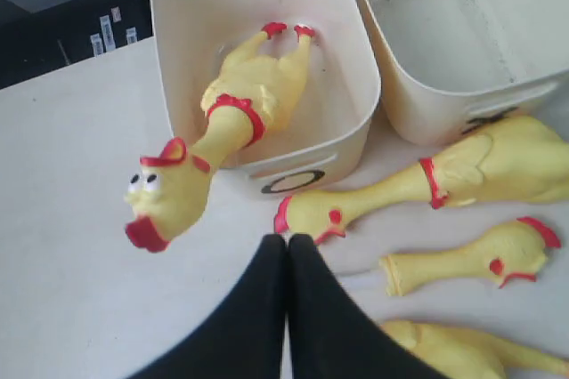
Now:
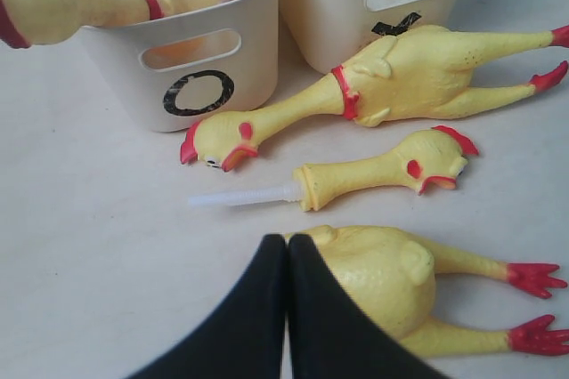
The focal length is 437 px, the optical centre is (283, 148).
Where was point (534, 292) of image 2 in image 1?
out of view
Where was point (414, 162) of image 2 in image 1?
[497, 261]
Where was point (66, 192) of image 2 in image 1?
[180, 253]
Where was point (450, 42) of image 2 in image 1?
[548, 155]
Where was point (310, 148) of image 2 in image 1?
[394, 223]
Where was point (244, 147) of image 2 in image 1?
[333, 230]
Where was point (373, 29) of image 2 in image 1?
[468, 122]
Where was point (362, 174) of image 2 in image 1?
[446, 270]
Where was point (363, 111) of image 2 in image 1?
[450, 201]
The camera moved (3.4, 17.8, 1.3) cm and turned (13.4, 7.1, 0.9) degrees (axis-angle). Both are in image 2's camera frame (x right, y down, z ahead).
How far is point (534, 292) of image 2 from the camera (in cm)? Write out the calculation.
Match in image 1: out of view, so can't triangulate
Estimated depth ≈ 32.7 cm
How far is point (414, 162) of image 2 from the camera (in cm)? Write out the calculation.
Match in image 1: (497, 261)
Lens distortion: small
Corrected for the turn = (497, 261) rotated by (-13.4, -7.1, -0.9) degrees = (452, 366)
Parallax in y = 366 − 162 = 204 px
Pixels from centre = 366 − 148 = 218 px
Depth = (focal length × move down − pixels from centre × move ahead) / parallax = (437 × 17.8 − 218 × 1.3) / 204 = (7778.6 − 283.4) / 204 = 7495.2 / 204 = 36.7 cm
